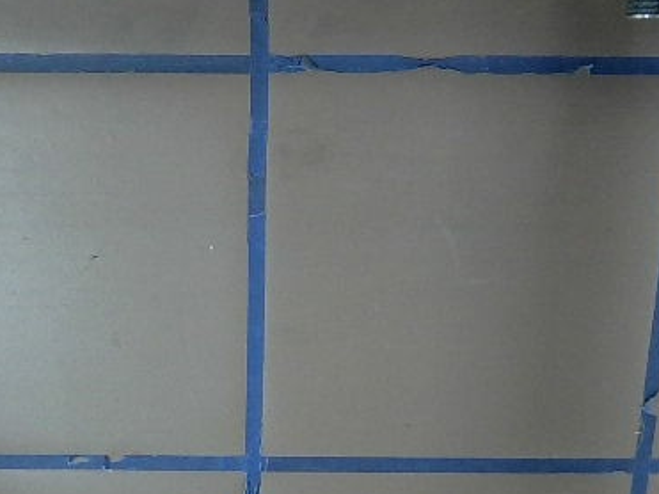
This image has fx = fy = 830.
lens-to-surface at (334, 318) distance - 48.7 centimetres
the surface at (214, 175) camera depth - 46.1 centimetres
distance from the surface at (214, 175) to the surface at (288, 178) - 4.2 centimetres
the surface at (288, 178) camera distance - 46.5 centimetres
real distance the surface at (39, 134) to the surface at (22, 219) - 5.0 centimetres
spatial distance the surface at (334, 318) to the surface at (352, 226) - 5.6 centimetres
